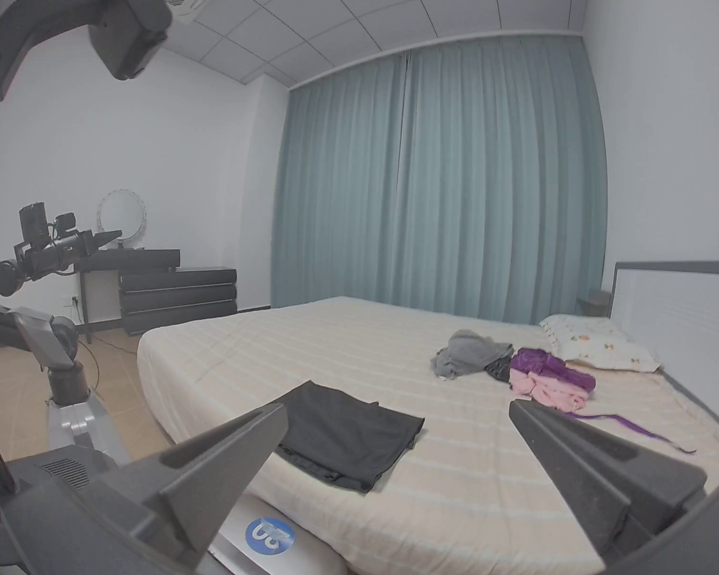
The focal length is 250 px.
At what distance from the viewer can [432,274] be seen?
1.966 meters

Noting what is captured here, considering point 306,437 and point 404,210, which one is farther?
point 404,210

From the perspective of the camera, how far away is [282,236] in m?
2.881

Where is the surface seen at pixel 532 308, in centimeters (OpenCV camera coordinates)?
(128.2, 16.0, 156.6)

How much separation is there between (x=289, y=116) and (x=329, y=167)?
3.802ft

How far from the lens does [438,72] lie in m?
1.735

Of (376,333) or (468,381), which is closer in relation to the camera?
(468,381)

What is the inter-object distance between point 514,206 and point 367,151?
1.429m

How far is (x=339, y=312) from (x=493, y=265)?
1.189m

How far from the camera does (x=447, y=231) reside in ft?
6.128

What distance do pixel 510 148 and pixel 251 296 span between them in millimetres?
3005

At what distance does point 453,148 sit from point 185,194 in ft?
8.965

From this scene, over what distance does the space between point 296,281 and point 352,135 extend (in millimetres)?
1670

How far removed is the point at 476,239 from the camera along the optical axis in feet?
5.733

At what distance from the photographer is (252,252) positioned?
2795 millimetres

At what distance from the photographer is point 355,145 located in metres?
2.250

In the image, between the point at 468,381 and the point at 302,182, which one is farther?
the point at 302,182

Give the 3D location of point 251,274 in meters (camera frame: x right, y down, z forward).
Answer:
(-1.264, -0.149, 2.821)

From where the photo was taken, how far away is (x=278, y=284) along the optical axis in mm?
2966

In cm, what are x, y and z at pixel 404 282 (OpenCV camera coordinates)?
(38.7, -4.6, 210.4)

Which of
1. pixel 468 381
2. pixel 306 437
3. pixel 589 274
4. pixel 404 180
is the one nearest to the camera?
pixel 306 437

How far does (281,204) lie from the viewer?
9.381ft

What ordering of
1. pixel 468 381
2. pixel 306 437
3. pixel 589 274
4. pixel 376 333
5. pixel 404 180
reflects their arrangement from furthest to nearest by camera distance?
pixel 404 180
pixel 589 274
pixel 376 333
pixel 468 381
pixel 306 437
